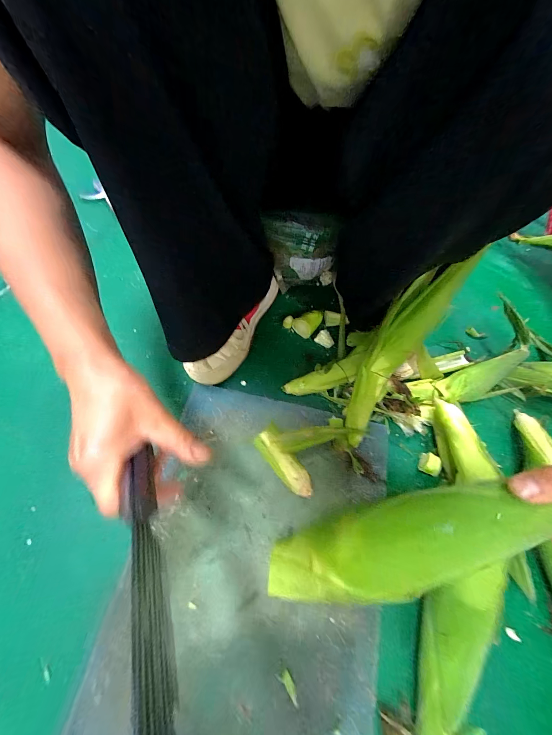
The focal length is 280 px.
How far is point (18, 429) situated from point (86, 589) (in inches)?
9.72

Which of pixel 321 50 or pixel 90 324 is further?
pixel 90 324

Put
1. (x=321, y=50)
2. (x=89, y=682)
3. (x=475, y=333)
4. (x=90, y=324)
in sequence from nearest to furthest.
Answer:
(x=321, y=50)
(x=90, y=324)
(x=89, y=682)
(x=475, y=333)

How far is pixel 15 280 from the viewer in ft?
0.74

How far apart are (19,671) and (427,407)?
59.5cm

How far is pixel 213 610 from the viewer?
1.065ft

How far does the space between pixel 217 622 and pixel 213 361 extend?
32.4cm

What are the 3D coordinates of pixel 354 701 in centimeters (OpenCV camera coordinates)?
(8.5, 36.1, 30.1)

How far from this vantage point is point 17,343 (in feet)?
1.55

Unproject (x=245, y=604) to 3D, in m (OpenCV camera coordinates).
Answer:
(-0.036, 0.280, 0.330)

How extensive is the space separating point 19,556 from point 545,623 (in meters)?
0.67

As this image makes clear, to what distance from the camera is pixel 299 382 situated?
0.45 m

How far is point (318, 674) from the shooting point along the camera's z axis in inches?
12.20

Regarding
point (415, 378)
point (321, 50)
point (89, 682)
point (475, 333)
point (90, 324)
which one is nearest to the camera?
point (321, 50)

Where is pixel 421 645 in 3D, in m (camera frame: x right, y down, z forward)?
(0.168, 0.321, 0.321)

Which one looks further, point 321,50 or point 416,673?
point 416,673

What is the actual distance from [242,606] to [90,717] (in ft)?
0.56

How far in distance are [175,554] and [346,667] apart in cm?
23.1

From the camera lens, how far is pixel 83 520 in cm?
36.9

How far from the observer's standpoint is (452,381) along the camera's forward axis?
443 mm

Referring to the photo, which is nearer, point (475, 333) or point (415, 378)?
point (415, 378)

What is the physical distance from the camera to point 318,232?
1.482ft

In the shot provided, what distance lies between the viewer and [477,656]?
28.5 centimetres
